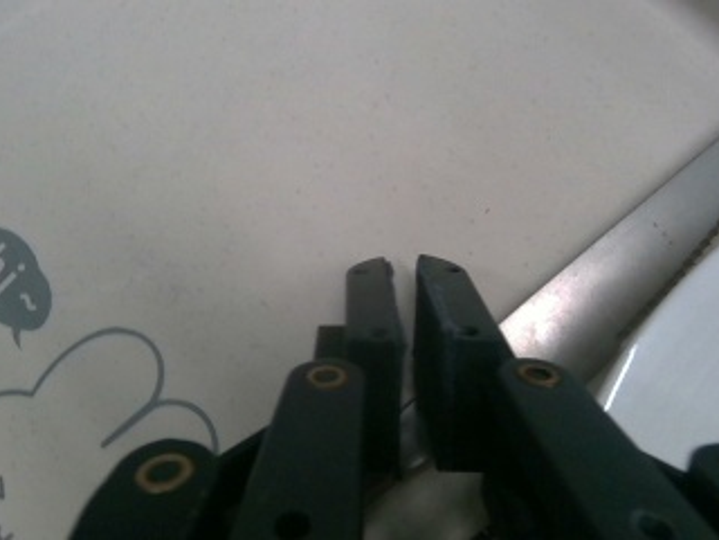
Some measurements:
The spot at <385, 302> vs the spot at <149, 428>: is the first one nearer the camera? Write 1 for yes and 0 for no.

1

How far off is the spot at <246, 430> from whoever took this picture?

11.2 cm

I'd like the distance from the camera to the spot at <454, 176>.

12.1 cm

